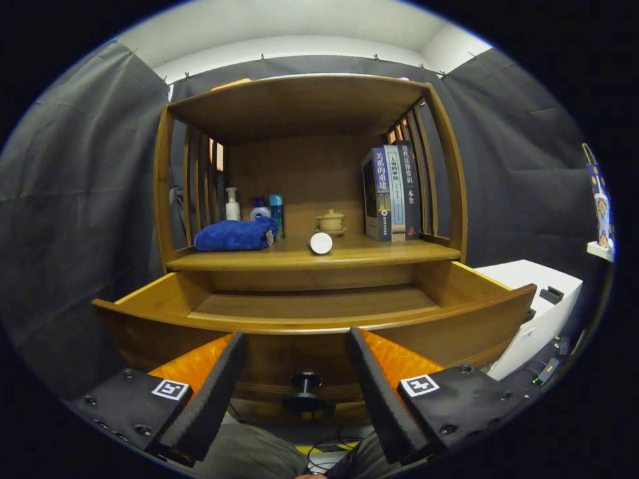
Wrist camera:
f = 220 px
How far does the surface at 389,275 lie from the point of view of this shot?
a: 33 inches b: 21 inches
b
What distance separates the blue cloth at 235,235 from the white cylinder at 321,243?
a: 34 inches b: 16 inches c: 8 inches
c
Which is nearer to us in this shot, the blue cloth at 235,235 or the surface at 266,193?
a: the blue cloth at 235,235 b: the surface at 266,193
a
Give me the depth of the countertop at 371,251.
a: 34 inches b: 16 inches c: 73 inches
b
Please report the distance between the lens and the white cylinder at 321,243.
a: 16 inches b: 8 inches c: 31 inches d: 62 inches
a
